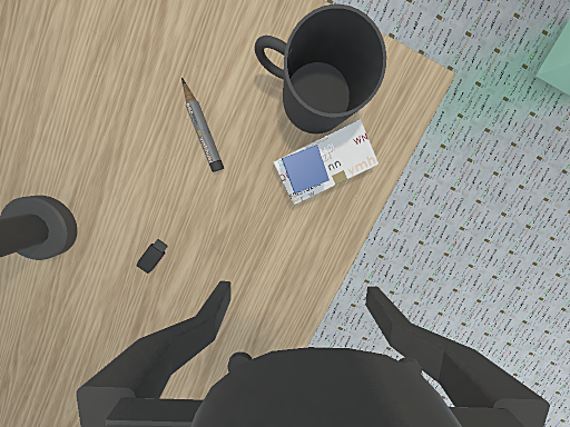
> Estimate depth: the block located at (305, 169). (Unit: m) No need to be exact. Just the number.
0.27
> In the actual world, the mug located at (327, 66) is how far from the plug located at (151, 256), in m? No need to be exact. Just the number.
0.36
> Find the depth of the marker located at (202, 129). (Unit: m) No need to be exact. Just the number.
0.31
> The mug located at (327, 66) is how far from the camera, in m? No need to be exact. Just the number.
0.31
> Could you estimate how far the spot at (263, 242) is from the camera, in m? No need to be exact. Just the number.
0.36
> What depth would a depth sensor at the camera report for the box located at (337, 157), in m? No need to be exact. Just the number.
0.31
